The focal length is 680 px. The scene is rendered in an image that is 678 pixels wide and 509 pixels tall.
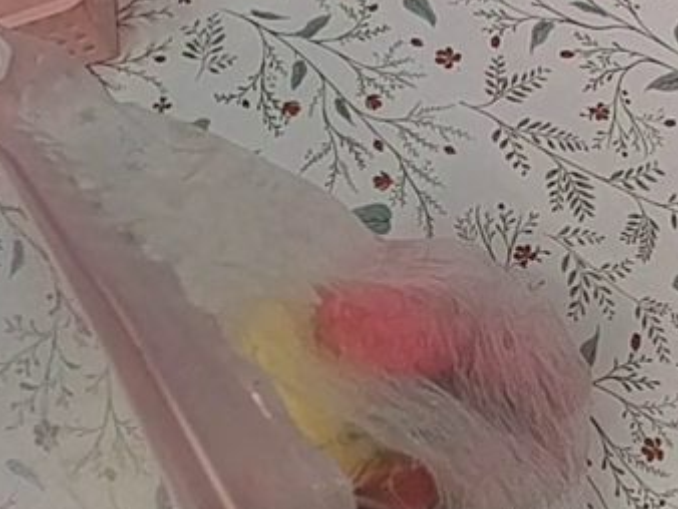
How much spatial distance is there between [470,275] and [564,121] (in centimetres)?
13.1

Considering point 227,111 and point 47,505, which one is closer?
point 47,505

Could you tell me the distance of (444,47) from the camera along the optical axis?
1.443 ft

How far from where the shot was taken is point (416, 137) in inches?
16.58

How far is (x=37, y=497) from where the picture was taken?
36.1 centimetres

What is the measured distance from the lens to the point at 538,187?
406 millimetres

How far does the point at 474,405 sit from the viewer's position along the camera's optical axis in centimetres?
33.5

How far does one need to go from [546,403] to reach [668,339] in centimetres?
9.6

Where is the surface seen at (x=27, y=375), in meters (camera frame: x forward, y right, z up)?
(0.384, -0.189, -0.077)

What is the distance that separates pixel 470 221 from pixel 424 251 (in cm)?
3.8

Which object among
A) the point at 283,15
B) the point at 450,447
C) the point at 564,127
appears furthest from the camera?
the point at 283,15

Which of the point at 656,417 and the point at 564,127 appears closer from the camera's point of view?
the point at 656,417

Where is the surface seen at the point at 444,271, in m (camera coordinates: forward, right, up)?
(0.370, 0.057, -0.010)

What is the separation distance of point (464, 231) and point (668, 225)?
0.435 feet

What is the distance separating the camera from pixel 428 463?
0.317m

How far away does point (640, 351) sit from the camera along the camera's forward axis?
0.373 metres

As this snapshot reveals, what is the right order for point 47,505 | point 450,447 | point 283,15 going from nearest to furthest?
point 450,447 < point 47,505 < point 283,15

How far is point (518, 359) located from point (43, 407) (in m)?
0.274

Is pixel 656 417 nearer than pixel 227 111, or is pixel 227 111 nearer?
pixel 656 417

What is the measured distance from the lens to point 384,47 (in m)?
0.443

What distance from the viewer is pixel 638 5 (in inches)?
17.50

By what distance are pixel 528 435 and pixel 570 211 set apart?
0.141 m

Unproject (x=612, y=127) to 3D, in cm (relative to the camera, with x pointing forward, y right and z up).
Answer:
(41.6, 17.9, 8.0)
